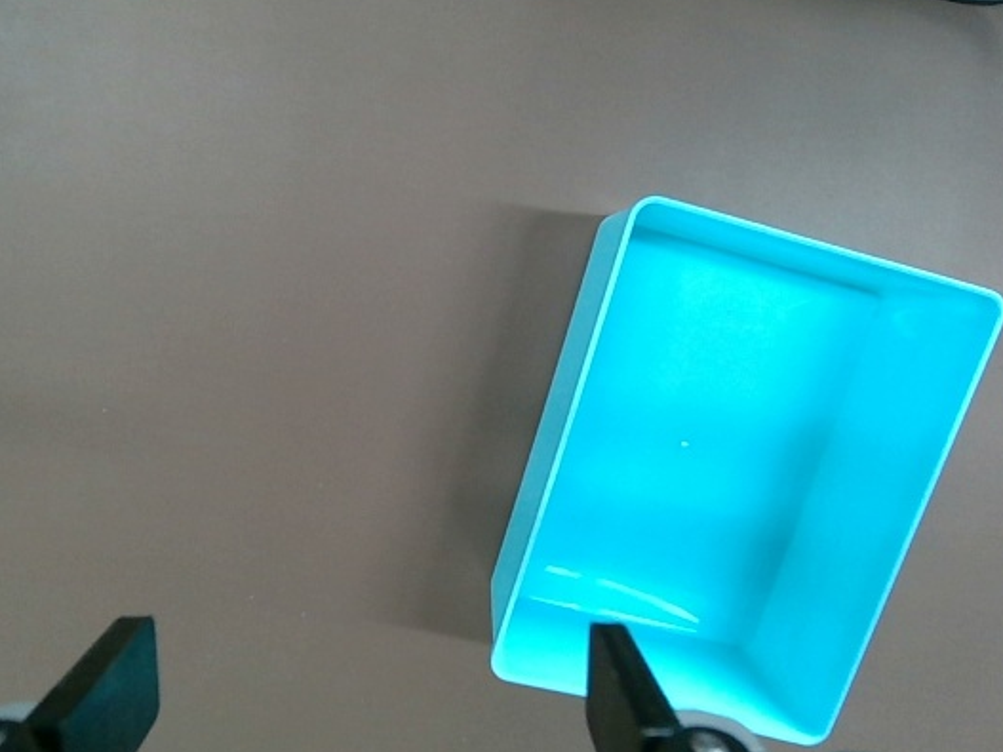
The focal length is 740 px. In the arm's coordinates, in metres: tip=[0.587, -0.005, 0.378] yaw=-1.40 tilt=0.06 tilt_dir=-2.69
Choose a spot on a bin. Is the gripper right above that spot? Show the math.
Bin: at (568, 427)
Where the gripper would land: (398, 360)
Gap right in the picture ~ 0.104 m
Gap up in the picture ~ -0.026 m
Picture right, in the arm's axes = (cos(yaw), sin(yaw)) = (cos(-1.40), sin(-1.40)) = (0.170, -0.985)
Picture up, in the arm's axes = (-sin(yaw), cos(yaw)) = (0.985, 0.170)
Move = gap right * picture right + gap up * picture up = 0.104 * (0.170, -0.985) + (-0.026) * (0.985, 0.170) = (-0.008, -0.107) m
New position = tip + move = (0.587, -0.005) + (-0.008, -0.107) = (0.579, -0.112) m
Distance to move = sqrt((-0.008)**2 + (-0.107)**2) = 0.107 m
Lined up (within 0.02 m)? 0.107 >= 0.02, so no
